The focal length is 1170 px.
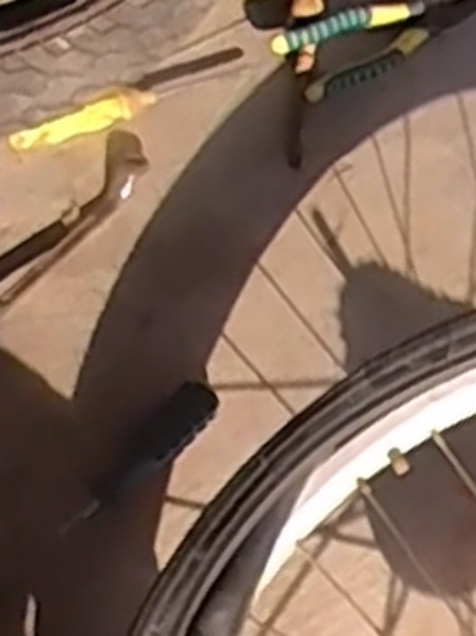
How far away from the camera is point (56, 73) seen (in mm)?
815

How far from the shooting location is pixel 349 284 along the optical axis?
2.717ft

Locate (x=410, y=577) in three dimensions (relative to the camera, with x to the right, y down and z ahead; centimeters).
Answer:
(9.7, 14.6, 69.1)

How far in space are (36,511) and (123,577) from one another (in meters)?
0.070

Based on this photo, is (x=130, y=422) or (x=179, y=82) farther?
(x=179, y=82)

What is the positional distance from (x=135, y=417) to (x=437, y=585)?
211mm

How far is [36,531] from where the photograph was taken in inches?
28.18

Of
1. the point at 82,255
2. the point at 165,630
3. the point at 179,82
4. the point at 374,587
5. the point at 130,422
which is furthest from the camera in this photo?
the point at 179,82

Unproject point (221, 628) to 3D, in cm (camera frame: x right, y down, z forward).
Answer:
(-0.8, 14.7, 57.6)

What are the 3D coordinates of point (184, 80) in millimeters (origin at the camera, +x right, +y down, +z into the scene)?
(-44, -198, 964)

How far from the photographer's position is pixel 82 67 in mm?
819

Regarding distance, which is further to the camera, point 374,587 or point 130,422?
point 130,422

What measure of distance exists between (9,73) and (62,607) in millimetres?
364

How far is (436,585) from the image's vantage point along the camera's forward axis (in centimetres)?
68.7

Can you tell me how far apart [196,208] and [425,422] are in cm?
31.8

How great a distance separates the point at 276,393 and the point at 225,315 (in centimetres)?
7.3

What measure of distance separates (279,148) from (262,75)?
0.296 ft

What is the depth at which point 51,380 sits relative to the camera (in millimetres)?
792

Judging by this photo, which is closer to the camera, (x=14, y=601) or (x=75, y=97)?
(x=14, y=601)

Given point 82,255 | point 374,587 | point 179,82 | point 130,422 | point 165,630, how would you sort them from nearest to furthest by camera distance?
1. point 165,630
2. point 374,587
3. point 130,422
4. point 82,255
5. point 179,82

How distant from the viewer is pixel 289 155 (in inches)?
35.76

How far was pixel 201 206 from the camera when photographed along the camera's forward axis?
883 millimetres

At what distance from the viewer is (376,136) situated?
919 millimetres
